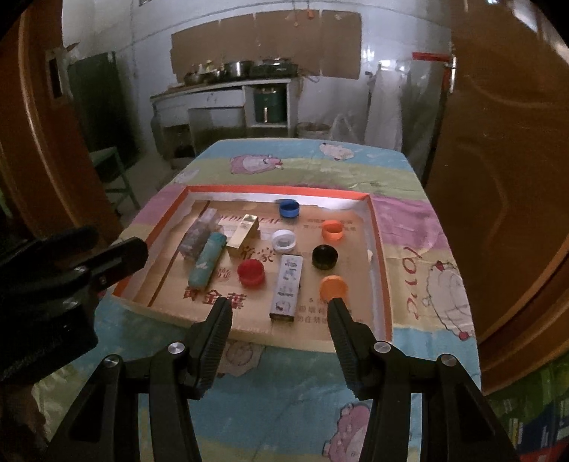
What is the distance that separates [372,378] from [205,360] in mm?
60

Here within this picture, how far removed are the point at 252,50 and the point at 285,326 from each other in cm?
222.2

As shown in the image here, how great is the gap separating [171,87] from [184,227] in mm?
1958

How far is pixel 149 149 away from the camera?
2376mm

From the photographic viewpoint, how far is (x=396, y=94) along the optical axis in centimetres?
106.4

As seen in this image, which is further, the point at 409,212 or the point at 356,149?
the point at 356,149

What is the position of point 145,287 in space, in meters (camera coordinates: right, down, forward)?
(-0.178, 0.071, 0.253)

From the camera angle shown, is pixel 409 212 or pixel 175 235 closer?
pixel 175 235

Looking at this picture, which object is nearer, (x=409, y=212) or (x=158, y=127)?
(x=409, y=212)

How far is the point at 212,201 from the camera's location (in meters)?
0.382

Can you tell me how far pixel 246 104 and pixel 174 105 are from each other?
639 millimetres

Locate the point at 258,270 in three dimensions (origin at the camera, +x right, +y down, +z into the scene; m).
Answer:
(-0.029, 0.044, 0.252)

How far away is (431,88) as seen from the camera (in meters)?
0.999

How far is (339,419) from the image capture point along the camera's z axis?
5.64 inches

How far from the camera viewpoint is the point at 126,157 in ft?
7.200

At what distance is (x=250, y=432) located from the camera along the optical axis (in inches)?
5.40

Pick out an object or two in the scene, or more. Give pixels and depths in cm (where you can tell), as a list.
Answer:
- shallow cardboard tray (376, 248): 26.7 cm
- gold box (244, 231): 28.9 cm
- pastel cartoon cloth (428, 286): 24.2 cm
- clear box (199, 235)
- teal lighter (207, 261): 26.4 cm
- white patterned box (288, 286): 23.7 cm

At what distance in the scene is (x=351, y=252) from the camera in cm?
28.1
